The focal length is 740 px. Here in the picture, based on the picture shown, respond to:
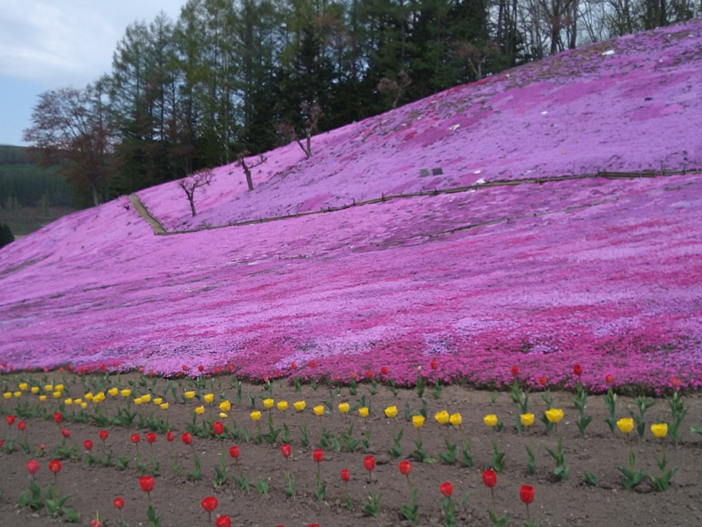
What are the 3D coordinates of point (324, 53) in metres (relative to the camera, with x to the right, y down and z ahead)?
(-1.96, -14.79, 54.27)

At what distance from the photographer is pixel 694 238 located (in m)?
11.0

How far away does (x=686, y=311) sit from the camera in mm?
7174

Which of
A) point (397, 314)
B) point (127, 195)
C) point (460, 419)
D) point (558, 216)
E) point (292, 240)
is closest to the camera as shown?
point (460, 419)

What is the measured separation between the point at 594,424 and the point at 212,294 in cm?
1034

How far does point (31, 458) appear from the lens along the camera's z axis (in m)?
6.35

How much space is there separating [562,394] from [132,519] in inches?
137

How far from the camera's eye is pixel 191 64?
56350 mm

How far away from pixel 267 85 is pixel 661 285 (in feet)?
145

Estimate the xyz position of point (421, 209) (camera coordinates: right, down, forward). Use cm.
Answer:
(192, -145, 2057)

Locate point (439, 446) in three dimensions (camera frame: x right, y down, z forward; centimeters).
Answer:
(64, 134, 533)

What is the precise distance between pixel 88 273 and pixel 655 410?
22384 millimetres

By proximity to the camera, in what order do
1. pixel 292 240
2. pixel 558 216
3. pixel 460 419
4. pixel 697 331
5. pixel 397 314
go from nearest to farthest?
pixel 460 419, pixel 697 331, pixel 397 314, pixel 558 216, pixel 292 240

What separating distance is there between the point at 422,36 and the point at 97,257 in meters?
29.9

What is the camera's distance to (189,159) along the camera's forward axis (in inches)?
2113

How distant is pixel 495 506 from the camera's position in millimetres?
4323

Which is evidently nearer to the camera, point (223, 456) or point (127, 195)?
point (223, 456)

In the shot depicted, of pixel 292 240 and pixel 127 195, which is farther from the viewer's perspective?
pixel 127 195

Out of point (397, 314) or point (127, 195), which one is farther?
point (127, 195)

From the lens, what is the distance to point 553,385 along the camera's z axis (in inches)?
242

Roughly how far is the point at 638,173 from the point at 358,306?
1157 cm

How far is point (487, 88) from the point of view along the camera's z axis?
33.8m

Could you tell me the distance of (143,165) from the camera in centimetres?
5579
